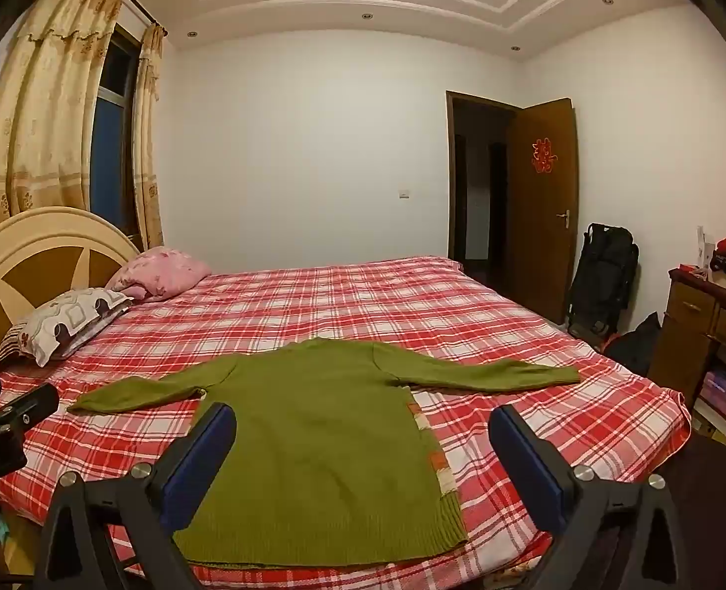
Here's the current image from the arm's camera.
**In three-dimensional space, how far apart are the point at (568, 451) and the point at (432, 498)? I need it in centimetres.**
20.5 cm

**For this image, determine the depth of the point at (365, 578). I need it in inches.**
8.8 in

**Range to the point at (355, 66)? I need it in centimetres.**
207.4 cm

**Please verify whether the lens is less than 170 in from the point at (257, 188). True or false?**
true

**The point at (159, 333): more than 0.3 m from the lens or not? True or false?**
true

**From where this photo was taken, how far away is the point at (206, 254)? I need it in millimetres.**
2234 mm

